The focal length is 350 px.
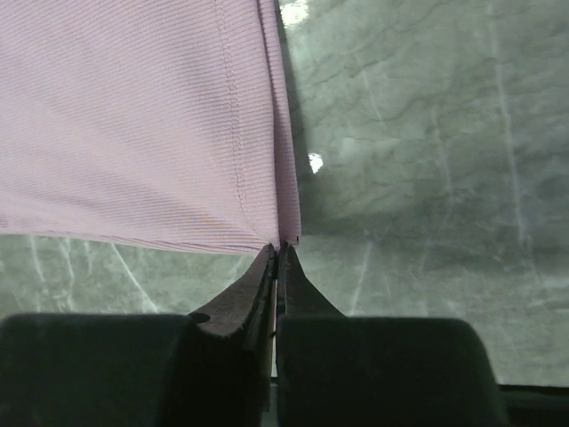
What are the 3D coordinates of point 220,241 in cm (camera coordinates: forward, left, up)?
(17.5, 3.6, -1.5)

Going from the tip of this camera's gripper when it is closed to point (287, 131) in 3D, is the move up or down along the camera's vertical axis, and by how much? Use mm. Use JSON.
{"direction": "up", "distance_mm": 52}

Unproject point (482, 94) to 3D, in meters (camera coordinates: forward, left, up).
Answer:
(0.122, -0.067, 0.041)

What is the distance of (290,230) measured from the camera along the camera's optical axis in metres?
0.159

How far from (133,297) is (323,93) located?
6.78 inches

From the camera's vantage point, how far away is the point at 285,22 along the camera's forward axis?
0.427 feet

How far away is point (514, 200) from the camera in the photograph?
0.133 metres

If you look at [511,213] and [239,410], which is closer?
[239,410]

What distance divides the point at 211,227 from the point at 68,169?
0.087 meters

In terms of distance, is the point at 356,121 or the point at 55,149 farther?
the point at 55,149

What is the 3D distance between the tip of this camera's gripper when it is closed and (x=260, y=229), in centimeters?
1.7

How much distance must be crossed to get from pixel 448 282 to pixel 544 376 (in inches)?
2.60

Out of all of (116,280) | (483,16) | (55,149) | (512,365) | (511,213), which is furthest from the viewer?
(116,280)

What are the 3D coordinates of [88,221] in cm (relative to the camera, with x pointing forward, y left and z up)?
(19.7, 11.6, -0.6)

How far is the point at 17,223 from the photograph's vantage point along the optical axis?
0.712 feet

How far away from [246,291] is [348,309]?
0.095m

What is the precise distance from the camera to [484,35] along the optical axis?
0.115 meters

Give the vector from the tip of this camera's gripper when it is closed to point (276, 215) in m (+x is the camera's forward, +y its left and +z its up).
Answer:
(0.004, 0.001, 0.017)

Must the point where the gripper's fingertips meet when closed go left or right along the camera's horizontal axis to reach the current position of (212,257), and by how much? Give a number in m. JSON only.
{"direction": "left", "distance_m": 0.038}

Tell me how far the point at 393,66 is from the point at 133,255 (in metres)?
0.171

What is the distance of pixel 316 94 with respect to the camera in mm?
138

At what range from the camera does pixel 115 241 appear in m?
0.199

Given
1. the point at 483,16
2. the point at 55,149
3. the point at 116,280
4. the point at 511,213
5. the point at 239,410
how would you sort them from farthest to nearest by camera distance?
the point at 116,280
the point at 55,149
the point at 511,213
the point at 483,16
the point at 239,410

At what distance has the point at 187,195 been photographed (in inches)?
6.63

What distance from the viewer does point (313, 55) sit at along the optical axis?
0.132 meters

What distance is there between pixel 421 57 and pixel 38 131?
189 mm

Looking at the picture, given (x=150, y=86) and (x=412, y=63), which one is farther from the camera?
(x=150, y=86)
